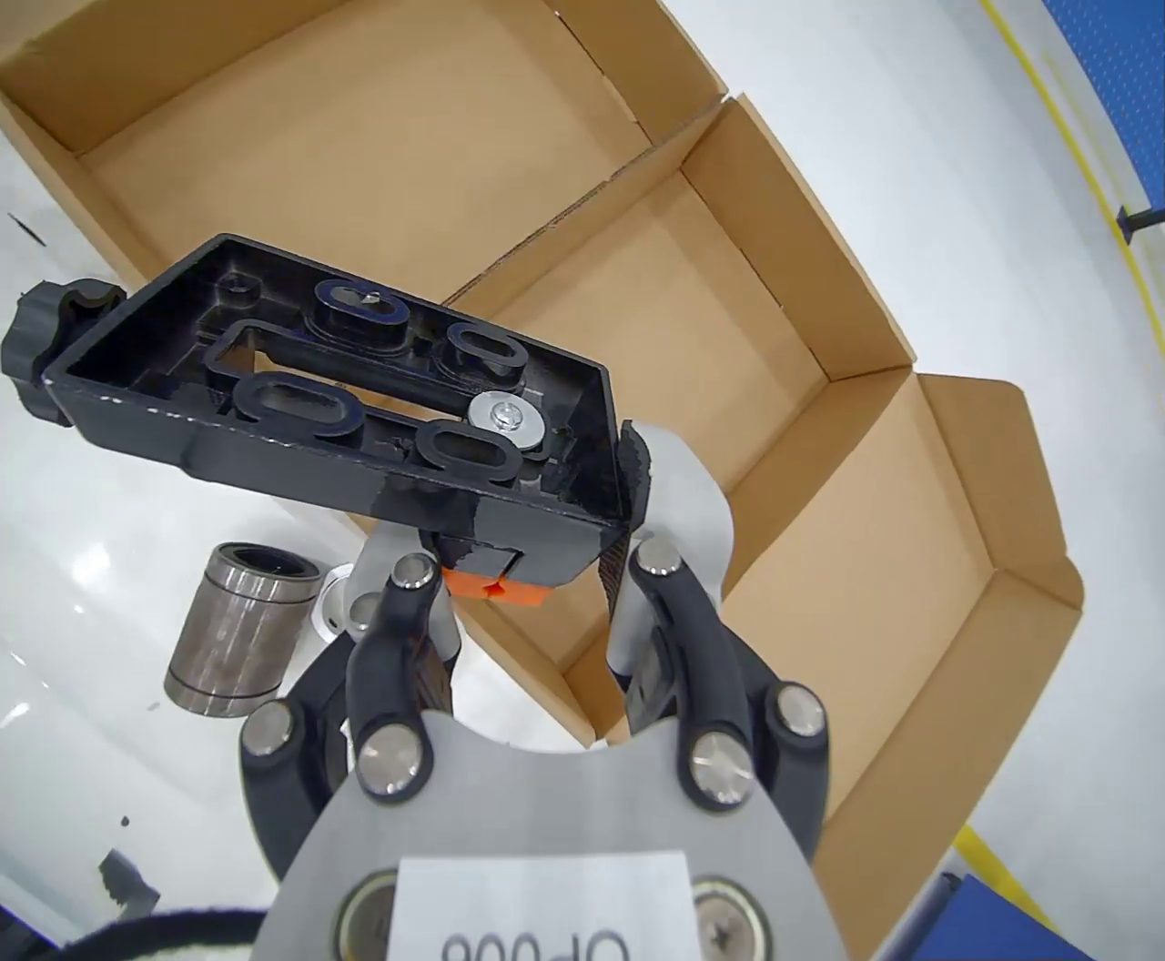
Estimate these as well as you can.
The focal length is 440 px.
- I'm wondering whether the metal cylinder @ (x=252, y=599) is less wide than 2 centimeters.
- nope
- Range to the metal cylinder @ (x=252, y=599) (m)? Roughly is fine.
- The depth is 0.20 meters.
